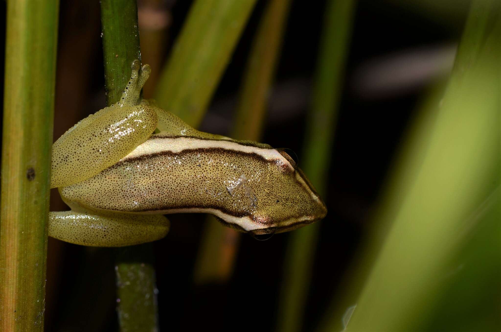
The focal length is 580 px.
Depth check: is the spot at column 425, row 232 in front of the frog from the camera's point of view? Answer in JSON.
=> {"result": true}
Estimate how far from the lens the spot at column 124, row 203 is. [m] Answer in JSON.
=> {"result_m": 0.050}
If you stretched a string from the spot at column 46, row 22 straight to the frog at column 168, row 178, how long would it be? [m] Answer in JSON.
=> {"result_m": 0.020}
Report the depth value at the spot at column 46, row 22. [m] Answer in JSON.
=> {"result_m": 0.033}
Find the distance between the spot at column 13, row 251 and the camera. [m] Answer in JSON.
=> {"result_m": 0.037}
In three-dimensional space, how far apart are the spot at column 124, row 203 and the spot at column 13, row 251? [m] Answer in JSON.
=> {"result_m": 0.015}
